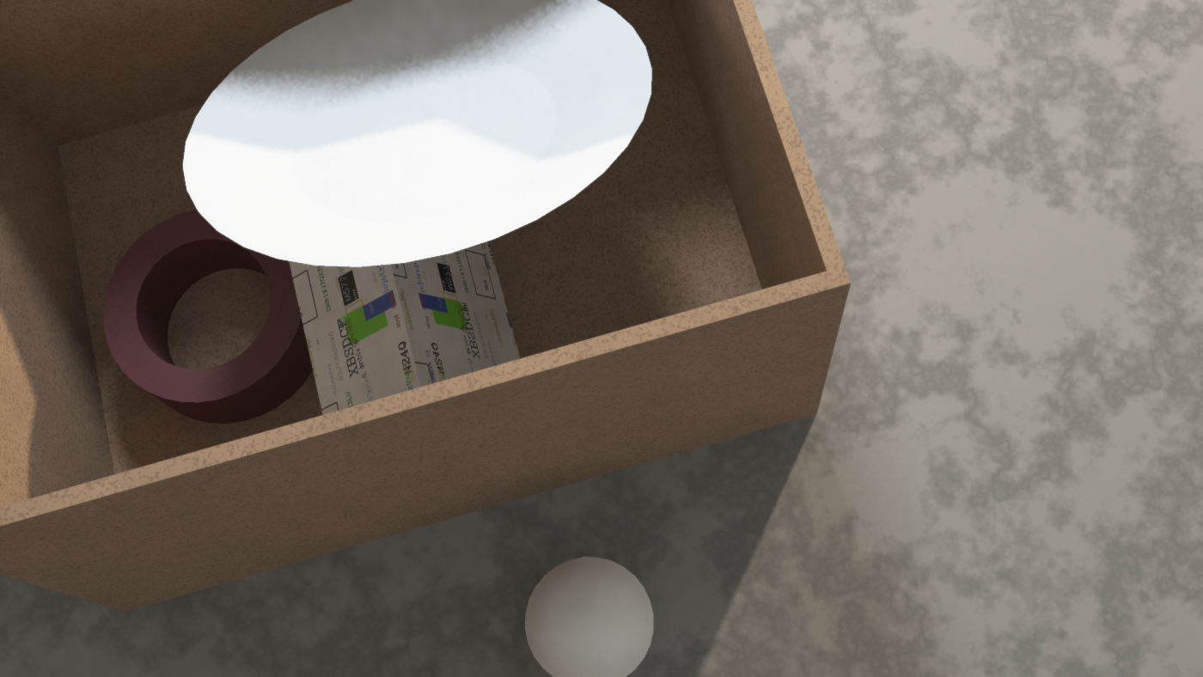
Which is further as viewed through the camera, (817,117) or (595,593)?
(817,117)

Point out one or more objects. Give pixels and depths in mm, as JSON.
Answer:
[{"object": "ball", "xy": [589, 619], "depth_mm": 721}]

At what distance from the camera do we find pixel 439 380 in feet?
2.384

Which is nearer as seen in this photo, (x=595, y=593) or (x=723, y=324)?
(x=723, y=324)

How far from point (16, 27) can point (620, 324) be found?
363mm

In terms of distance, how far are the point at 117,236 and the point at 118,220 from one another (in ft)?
0.035

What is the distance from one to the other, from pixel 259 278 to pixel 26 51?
177mm

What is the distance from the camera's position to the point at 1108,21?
34.15 inches

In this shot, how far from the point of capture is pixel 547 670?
741 millimetres

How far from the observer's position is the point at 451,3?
781mm

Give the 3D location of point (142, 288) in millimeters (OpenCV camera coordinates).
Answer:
(-256, -28, 812)

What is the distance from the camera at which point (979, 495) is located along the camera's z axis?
0.790m

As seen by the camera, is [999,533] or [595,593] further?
[999,533]

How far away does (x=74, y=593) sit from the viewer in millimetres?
737

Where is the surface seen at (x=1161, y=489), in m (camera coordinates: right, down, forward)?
(0.302, 0.081, 0.784)

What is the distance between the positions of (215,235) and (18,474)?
7.13 inches

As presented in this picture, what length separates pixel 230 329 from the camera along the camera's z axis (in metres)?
0.850

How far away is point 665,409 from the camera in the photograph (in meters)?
0.712
